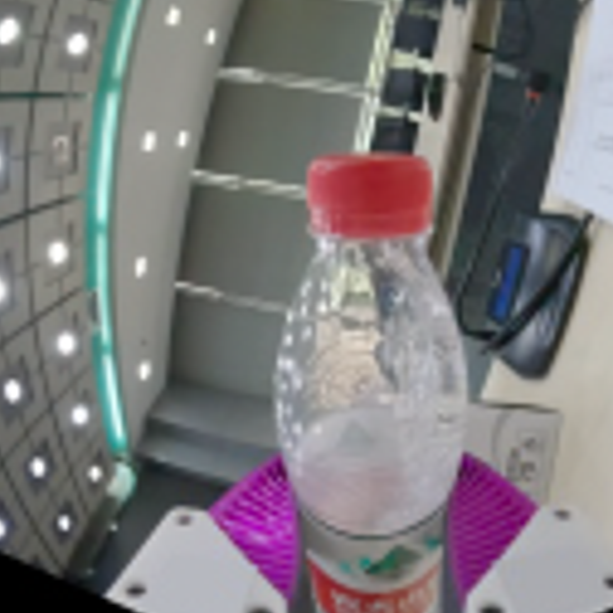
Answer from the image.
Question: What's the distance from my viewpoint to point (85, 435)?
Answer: Looks like 340 cm.

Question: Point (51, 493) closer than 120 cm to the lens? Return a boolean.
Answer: false

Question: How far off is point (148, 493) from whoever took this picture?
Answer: Its depth is about 417 cm.

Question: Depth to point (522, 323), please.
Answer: 47 cm.

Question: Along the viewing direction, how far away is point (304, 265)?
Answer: Close to 518 cm.

